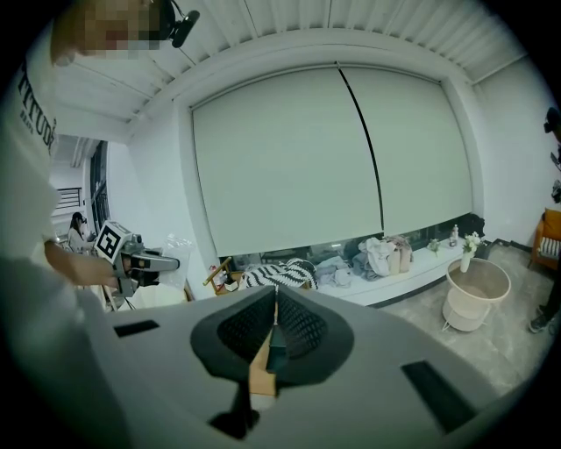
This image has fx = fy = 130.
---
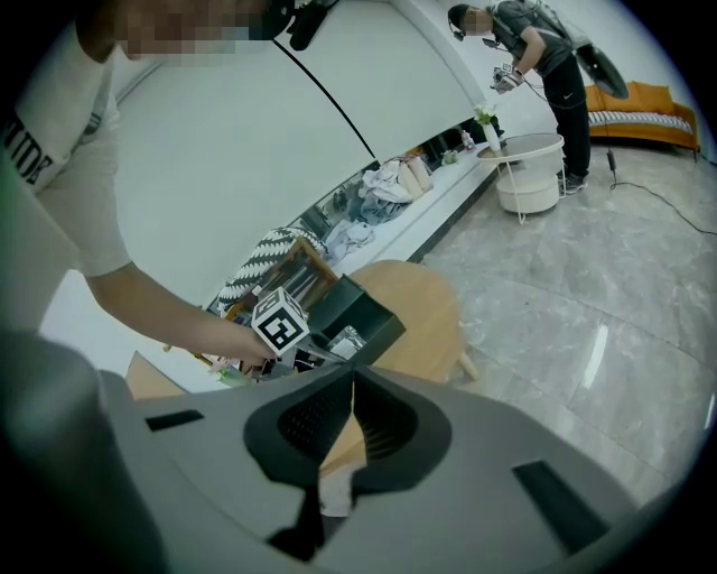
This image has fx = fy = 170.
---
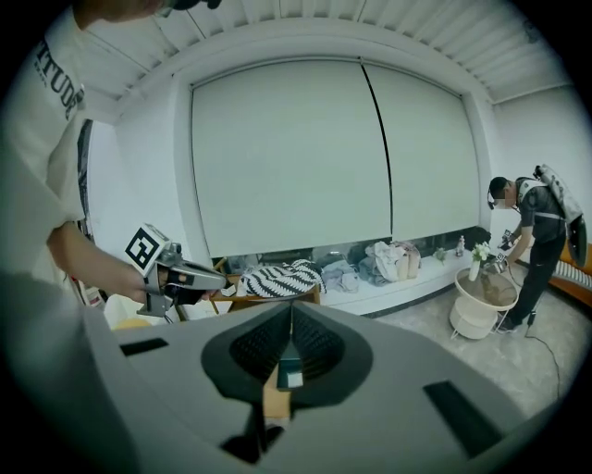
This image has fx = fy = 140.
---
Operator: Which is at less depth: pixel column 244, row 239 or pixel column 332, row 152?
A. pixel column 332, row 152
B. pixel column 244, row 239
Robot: A.
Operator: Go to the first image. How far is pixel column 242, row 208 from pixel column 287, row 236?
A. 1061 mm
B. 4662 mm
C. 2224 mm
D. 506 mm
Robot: D.
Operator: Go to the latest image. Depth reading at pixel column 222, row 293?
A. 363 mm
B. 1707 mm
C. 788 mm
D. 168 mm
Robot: C.
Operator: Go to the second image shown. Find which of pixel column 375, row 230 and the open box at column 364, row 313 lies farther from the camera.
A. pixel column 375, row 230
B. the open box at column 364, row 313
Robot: A.
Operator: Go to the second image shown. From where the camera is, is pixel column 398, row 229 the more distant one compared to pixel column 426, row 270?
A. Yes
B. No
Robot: A.
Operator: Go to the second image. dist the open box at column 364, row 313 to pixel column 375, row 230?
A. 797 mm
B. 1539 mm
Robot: A.
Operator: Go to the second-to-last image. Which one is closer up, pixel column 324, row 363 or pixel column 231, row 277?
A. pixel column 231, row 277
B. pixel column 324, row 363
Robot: B.
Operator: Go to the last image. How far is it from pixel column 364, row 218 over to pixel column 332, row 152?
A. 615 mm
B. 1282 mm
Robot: A.
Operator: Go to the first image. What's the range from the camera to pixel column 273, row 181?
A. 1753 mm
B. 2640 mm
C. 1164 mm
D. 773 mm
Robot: C.
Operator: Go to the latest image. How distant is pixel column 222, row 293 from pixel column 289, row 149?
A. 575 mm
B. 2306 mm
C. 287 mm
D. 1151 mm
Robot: D.
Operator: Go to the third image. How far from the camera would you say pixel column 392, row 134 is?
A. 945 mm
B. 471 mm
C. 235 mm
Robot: A.
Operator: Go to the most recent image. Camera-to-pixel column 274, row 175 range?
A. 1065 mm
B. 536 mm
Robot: A.
